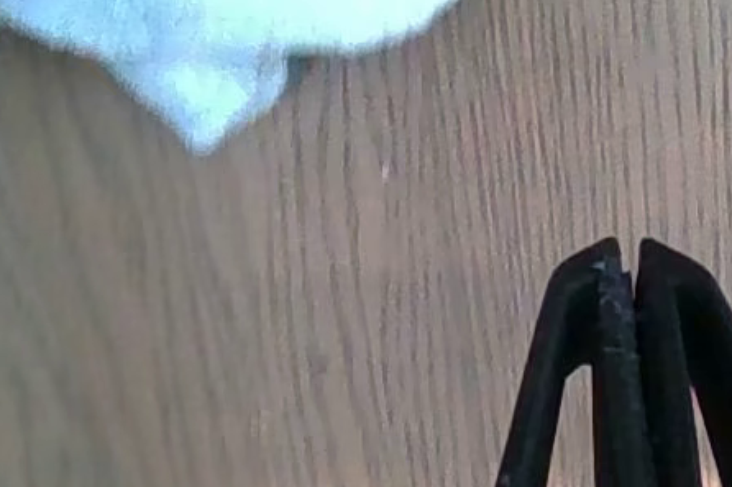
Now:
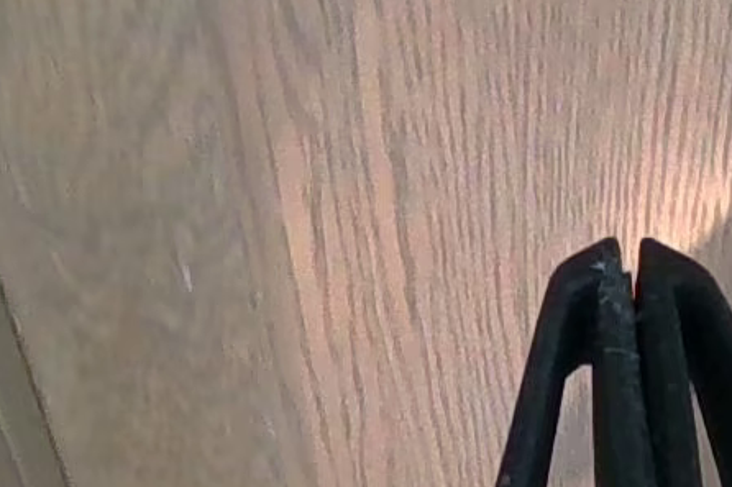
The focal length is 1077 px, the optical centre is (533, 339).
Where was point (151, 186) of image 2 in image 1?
out of view
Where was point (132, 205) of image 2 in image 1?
out of view
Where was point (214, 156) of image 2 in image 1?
out of view
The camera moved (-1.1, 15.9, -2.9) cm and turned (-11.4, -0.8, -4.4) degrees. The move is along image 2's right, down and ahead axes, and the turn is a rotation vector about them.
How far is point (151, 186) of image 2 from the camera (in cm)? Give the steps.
Same point in image 1: out of view, so can't triangulate
Estimated depth ~ 47.5 cm
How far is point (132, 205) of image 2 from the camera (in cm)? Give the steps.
Same point in image 1: out of view, so can't triangulate
Estimated depth ~ 48.1 cm
